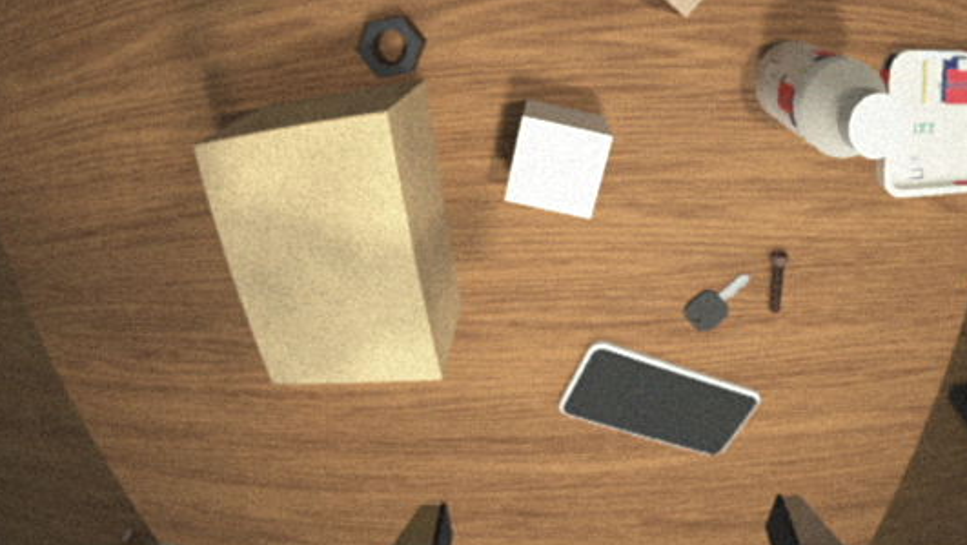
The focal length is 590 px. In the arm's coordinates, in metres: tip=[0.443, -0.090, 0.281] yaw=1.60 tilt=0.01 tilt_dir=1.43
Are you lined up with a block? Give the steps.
Block: pixel (559, 159)
Going straight down, the gripper lands at: (578, 170)
Gap right in the image ≈ -0.010 m
Gap up in the image ≈ 0.006 m
Image right, in the arm's axes = (cos(yaw), sin(yaw)) = (cos(1.60), sin(1.60)) = (-0.029, 1.000)
Image up, in the arm's axes = (-sin(yaw), cos(yaw)) = (-1.000, -0.029)
Move = gap right * image right + gap up * image up = -0.010 * (-0.029, 1.000) + 0.006 * (-1.000, -0.029) = (-0.006, -0.010) m
Target = tip + move = (0.443, -0.090) + (-0.006, -0.010) = (0.437, -0.100) m
Length of the move = sqrt((-0.006)^2 + (-0.010)^2) = 0.012 m
Lined up (within 0.02 m)? 0.012 < 0.02, so yes
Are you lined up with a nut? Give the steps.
Nut: pixel (379, 59)
Going straight down, the gripper lands at: (578, 170)
Gap right in the image ≈ -0.110 m
Gap up in the image ≈ 0.059 m
Image right, in the arm's axes = (cos(yaw), sin(yaw)) = (cos(1.60), sin(1.60)) = (-0.029, 1.000)
Image up, in the arm's axes = (-sin(yaw), cos(yaw)) = (-1.000, -0.029)
Move = gap right * image right + gap up * image up = -0.110 * (-0.029, 1.000) + 0.059 * (-1.000, -0.029) = (-0.056, -0.112) m
Target = tip + move = (0.443, -0.090) + (-0.056, -0.112) = (0.387, -0.202) m
Length of the move = sqrt((-0.056)^2 + (-0.112)^2) = 0.125 m
Lined up (within 0.02 m)? 0.125 >= 0.02, so no
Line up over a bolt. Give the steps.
Bolt: pixel (776, 277)
Going straight down, the gripper lands at: (578, 170)
Gap right in the image ≈ 0.135 m
Gap up in the image ≈ -0.085 m
Image right, in the arm's axes = (cos(yaw), sin(yaw)) = (cos(1.60), sin(1.60)) = (-0.029, 1.000)
Image up, in the arm's axes = (-sin(yaw), cos(yaw)) = (-1.000, -0.029)
Move = gap right * image right + gap up * image up = 0.135 * (-0.029, 1.000) + (-0.085) * (-1.000, -0.029) = (0.081, 0.137) m
Target = tip + move = (0.443, -0.090) + (0.081, 0.137) = (0.524, 0.047) m
Length of the move = sqrt(0.081^2 + 0.137^2) = 0.159 m
Lined up to begin with (within 0.02 m)? 0.159 >= 0.02, so no
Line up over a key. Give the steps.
Key: pixel (711, 305)
Going straight down, the gripper lands at: (578, 170)
Gap right in the image ≈ 0.093 m
Gap up in the image ≈ -0.109 m
Image right, in the arm's axes = (cos(yaw), sin(yaw)) = (cos(1.60), sin(1.60)) = (-0.029, 1.000)
Image up, in the arm's axes = (-sin(yaw), cos(yaw)) = (-1.000, -0.029)
Move = gap right * image right + gap up * image up = 0.093 * (-0.029, 1.000) + (-0.109) * (-1.000, -0.029) = (0.106, 0.096) m
Target = tip + move = (0.443, -0.090) + (0.106, 0.096) = (0.549, 0.006) m
Length of the move = sqrt(0.106^2 + 0.096^2) = 0.143 m
Lined up to begin with (within 0.02 m)? 0.143 >= 0.02, so no
